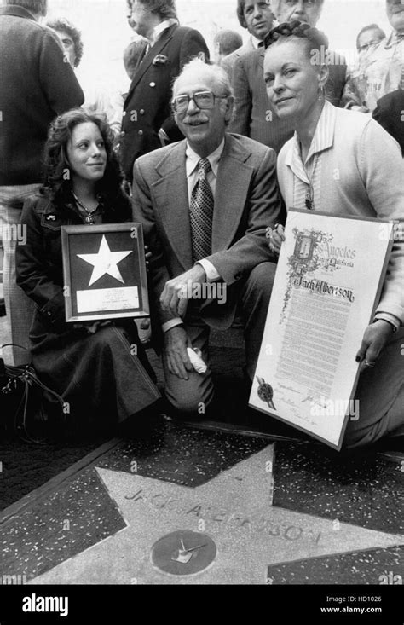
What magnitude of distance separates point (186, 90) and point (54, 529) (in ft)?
5.94

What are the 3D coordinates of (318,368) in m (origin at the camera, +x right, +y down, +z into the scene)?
(0.42, 0.20, 2.18)

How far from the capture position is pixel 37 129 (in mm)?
3059

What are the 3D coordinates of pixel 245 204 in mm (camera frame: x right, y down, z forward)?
(193, -476, 2650)

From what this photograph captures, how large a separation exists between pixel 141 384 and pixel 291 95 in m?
1.28

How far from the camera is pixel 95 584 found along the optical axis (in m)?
1.63

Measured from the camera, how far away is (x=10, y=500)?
2109mm

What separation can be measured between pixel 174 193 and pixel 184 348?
69 centimetres

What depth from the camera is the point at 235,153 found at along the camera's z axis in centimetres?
269

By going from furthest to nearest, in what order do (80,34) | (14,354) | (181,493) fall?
(80,34)
(14,354)
(181,493)

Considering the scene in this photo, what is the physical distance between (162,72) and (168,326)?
157 centimetres

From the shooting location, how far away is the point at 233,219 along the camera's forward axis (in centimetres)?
264

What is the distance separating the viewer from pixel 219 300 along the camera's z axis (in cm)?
263

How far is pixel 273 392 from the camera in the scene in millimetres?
2342

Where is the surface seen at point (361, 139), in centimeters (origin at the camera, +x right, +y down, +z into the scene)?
(59, -64, 222)

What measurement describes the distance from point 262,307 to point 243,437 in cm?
55

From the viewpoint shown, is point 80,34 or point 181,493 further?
point 80,34

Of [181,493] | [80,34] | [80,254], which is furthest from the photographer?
[80,34]

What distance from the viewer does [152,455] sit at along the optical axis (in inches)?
91.0

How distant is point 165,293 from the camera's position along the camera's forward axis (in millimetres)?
2533

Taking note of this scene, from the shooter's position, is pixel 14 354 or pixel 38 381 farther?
pixel 14 354

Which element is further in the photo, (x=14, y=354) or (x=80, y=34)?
(x=80, y=34)

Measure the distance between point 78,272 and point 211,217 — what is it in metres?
0.64
